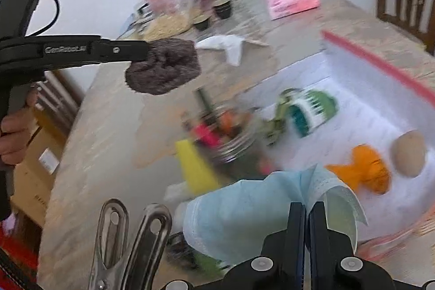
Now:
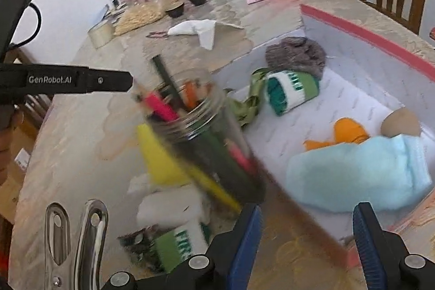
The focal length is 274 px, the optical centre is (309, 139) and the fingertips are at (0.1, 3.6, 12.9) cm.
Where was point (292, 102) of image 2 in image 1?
[313, 125]
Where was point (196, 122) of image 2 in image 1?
[236, 148]
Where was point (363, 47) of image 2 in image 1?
[377, 73]
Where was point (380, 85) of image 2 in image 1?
[392, 107]
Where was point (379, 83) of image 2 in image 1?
[391, 106]
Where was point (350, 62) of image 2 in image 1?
[366, 84]
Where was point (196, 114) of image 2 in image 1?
[236, 143]
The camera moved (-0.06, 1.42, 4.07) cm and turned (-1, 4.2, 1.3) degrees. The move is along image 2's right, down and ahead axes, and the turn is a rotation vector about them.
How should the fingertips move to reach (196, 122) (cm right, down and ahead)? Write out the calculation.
In image 1: (236, 148)
Lens distortion: small
Without the rotation = (236, 148) rotated by (1, -4.2, -1.3) degrees = (214, 145)
Disparity in y = 145 - 122 = 23 px
Pixels from centre = 145 - 139 = 6 px
Depth = (focal length · move down - pixels from centre · move ahead) / disparity = (274 · 1.42 - 6 · 4.07) / 23 = (389.08 - 24.42) / 23 = 364.66 / 23 = 15.9 cm
Right of the camera ≈ -7.0 cm
Down from the camera ≈ -1.1 cm
Offset = (right, down, depth) - fingertips = (-7.0, -1.1, 15.9) - (0.1, 3.6, 12.9) = (-7.1, -4.7, 3.0) cm
If I closed now, would that point be between the fingertips? no
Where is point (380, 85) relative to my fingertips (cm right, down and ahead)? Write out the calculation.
In image 1: (392, 107)
Lens distortion: too large to triangulate
Depth ≈ 31.3 cm
Right of the camera ≈ 8.5 cm
Down from the camera ≈ -6.4 cm
Offset = (right, down, depth) - fingertips = (8.5, -6.4, 31.3) - (0.1, 3.6, 12.9) = (8.4, -10.0, 18.4) cm
If I closed now, would that point be between the fingertips? no
